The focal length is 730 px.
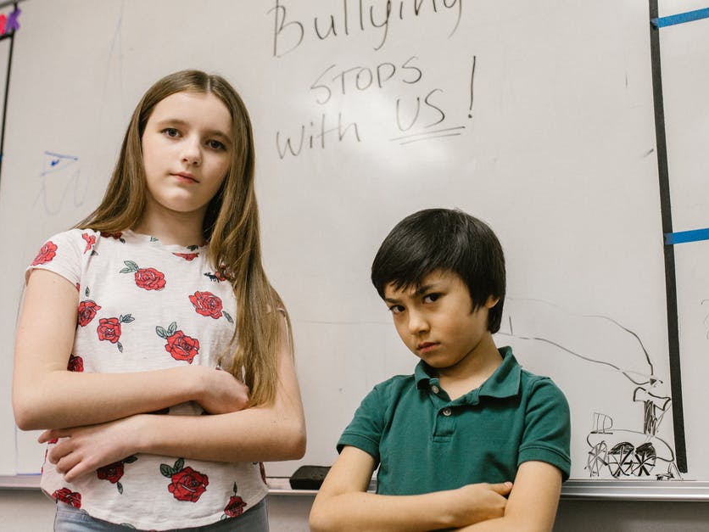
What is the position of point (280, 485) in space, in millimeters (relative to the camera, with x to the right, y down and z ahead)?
(-146, 434, 1451)

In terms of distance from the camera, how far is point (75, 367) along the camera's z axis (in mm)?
1016

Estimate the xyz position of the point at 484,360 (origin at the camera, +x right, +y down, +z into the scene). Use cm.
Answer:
(18, 13, 103)

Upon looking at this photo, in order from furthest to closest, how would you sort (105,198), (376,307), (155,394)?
(376,307) → (105,198) → (155,394)

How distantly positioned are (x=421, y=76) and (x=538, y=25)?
246mm

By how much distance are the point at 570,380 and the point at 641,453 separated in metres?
0.16

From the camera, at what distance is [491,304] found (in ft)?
3.38

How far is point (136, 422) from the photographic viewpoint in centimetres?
95

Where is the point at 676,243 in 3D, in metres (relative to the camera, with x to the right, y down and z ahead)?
(0.53, -0.04, 1.18)

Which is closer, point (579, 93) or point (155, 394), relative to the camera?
point (155, 394)

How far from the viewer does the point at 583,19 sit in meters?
1.34

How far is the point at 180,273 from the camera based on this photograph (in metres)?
1.11

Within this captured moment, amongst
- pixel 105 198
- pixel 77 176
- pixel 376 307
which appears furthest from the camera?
pixel 77 176

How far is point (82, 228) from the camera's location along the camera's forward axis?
43.9 inches

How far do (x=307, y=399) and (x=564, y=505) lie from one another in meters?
0.54

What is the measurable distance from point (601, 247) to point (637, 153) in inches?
6.9

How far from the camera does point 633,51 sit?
1277 millimetres

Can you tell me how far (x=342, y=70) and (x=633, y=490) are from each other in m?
1.00

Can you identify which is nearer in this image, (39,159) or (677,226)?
(677,226)

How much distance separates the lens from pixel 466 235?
1018 mm

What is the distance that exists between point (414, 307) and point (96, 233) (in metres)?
0.49

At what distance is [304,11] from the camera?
5.42 feet
